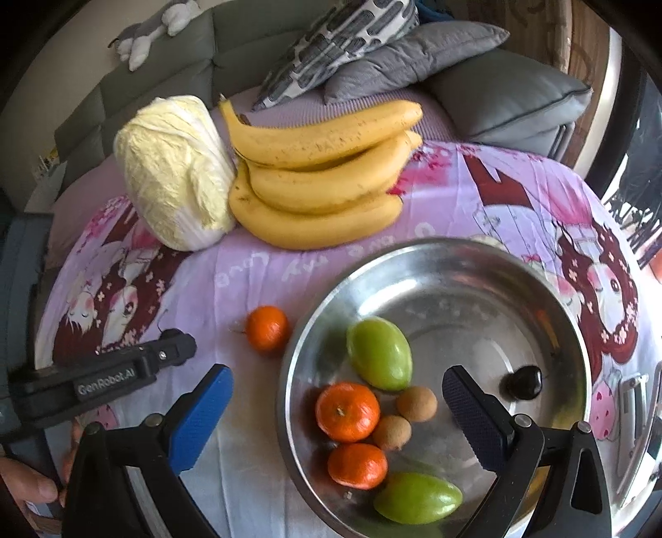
### The location of the tangerine at pixel [348, 408]: how do I move the cartoon-print cloth at pixel [522, 204] there, using the camera's left/right, up/down and forward/back?
left 0.226 m, then down 0.178 m, then back 0.101 m

### i need to know: does the cartoon-print cloth at pixel [522, 204] go farther from the camera or closer to the camera when it's moved to the green fruit at pixel [380, 354]?
closer

### Keeping the cartoon-print cloth at pixel [522, 204] where it is, which way must the green fruit at pixel [380, 354] be moved to reach it, right or left?
right

### the spot where the tangerine at pixel [348, 408] is: what camera-relative move (left/right, up/down, forward/back) gets the steel bowl at pixel [465, 303] there?
left 0.101 m, then down 0.059 m, then back 0.053 m

### Is the green fruit at pixel [380, 354] narrow enough to fit in the gripper, which opens to 0.02 m? Return a boolean.
false

